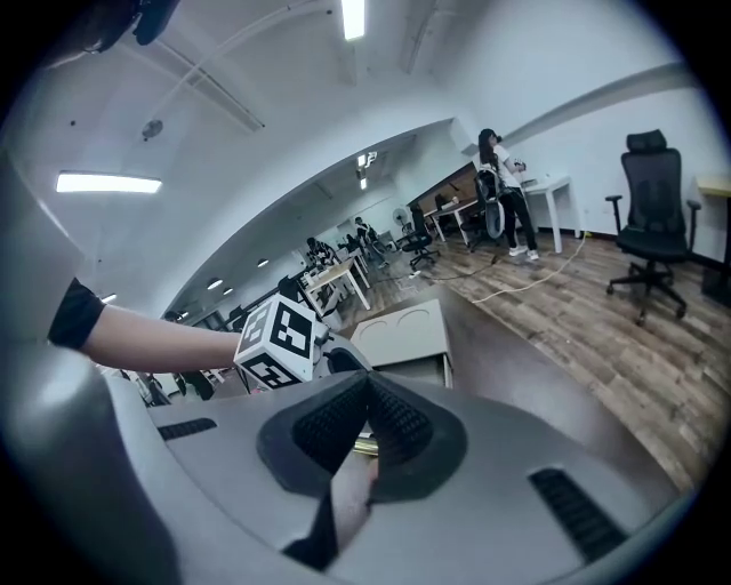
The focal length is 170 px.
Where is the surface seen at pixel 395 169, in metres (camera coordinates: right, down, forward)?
(0.839, -3.591, 4.488)

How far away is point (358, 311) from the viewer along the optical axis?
275.5cm

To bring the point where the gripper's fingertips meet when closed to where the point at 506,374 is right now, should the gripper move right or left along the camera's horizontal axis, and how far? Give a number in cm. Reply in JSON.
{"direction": "right", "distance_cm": 21.7}

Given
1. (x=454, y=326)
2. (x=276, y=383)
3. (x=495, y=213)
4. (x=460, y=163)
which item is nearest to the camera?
(x=276, y=383)

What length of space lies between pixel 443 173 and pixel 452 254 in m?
1.944

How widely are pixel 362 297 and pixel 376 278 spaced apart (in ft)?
4.879

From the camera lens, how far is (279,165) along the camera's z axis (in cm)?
201.7

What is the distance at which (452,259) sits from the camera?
2.688 m

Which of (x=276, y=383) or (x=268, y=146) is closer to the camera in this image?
(x=276, y=383)

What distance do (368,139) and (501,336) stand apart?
8.962 ft

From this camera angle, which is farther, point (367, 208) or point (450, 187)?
point (367, 208)

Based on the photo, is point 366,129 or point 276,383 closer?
point 276,383

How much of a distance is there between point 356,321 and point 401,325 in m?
2.098

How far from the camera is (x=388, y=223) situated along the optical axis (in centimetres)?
497.9

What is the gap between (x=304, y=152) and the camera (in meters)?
1.976

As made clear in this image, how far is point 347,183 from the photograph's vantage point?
454.7cm

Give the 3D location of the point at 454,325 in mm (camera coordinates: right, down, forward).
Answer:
(198, 79, 368)

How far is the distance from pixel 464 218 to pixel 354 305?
2739 mm

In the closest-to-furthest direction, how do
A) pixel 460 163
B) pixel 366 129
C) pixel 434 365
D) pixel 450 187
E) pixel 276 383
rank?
pixel 276 383, pixel 434 365, pixel 366 129, pixel 460 163, pixel 450 187

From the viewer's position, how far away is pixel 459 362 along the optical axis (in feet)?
0.905

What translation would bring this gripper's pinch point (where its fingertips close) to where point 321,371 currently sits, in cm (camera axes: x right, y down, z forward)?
(-5.7, 6.0, 11.7)

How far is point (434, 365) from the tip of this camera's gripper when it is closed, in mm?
239

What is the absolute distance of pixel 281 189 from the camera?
213.3 cm

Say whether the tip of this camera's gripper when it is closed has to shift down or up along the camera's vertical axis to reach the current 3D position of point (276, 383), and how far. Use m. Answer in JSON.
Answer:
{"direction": "down", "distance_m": 0.054}

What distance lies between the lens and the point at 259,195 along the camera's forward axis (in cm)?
214.8

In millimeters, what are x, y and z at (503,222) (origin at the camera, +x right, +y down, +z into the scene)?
(1521, -767, 1571)

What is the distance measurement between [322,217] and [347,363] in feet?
16.914
